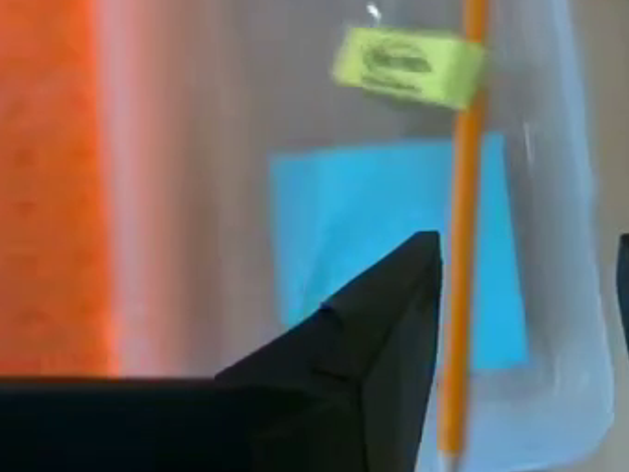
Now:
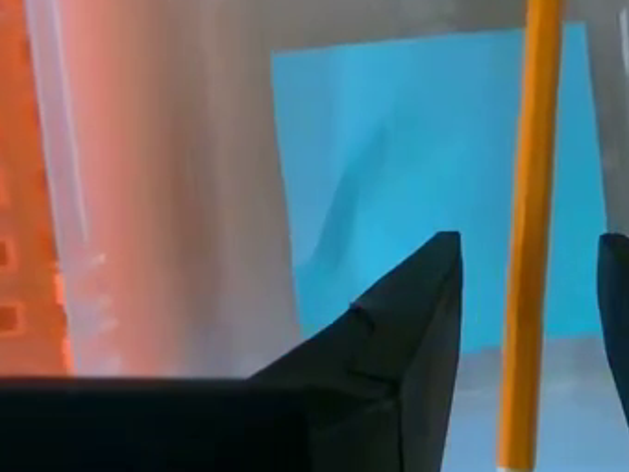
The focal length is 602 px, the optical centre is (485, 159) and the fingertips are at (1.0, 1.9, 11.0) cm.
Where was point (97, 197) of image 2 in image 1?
[140, 262]
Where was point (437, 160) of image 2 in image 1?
[391, 233]
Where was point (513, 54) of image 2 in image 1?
[446, 158]
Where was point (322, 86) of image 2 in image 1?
[308, 180]
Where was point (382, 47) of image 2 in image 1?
[351, 152]
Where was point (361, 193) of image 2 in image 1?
[334, 256]
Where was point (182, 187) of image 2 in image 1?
[199, 256]
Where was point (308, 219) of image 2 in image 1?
[294, 279]
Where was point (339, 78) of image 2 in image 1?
[320, 175]
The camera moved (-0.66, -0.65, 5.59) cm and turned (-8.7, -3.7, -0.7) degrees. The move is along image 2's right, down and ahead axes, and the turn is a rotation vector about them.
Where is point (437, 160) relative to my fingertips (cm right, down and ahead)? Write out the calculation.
In image 1: (391, 233)
Lens distortion: small
With the camera's turn undone = (391, 233) rotated by (8.7, 3.7, 0.7) degrees = (431, 140)
Disparity in y = 140 - 160 = -20 px
Pixels from centre = 140 - 159 = -19 px
Depth = (focal length · move down - pixels from centre · move ahead) / disparity = (602 · (-0.65) - (-19) · 5.59) / (-20) = (-391.3 - (-106.21)) / (-20) = -285.09 / (-20) = 14.3 cm
Right of the camera = (x - centre x) · depth / focal length = (437 - 485) · 14.3 / 602 = -1.1 cm
Down from the camera = (y - centre y) · depth / focal length = (160 - 159) · 14.3 / 602 = 0.0 cm
Offset = (right, down, depth) - fingertips = (-1.1, 0.0, 14.3) - (1.0, 1.9, 11.0) = (-2.1, -1.9, 3.3) cm
Would closing now pinch that exact spot? no
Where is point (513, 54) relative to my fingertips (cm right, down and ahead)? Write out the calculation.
In image 1: (446, 158)
Lens distortion: small
With the camera's turn undone = (446, 158) rotated by (8.7, 3.7, 0.7) degrees = (485, 66)
Disparity in x = 485 - 513 = -28 px
Pixels from centre = 485 - 485 = 0 px
Depth = (focal length · move right - pixels from centre · move ahead) / disparity = (602 · (-0.66) - 0 · 5.59) / (-28) = (-397.32 - 0) / (-28) = -397.32 / (-28) = 14.2 cm
Right of the camera = (x - centre x) · depth / focal length = (513 - 485) · 14.2 / 602 = 0.7 cm
Down from the camera = (y - centre y) · depth / focal length = (54 - 159) · 14.2 / 602 = -2.5 cm
Offset = (right, down, depth) - fingertips = (0.7, -2.5, 14.2) - (1.0, 1.9, 11.0) = (-0.3, -4.4, 3.2) cm
Would closing now pinch that exact spot? no
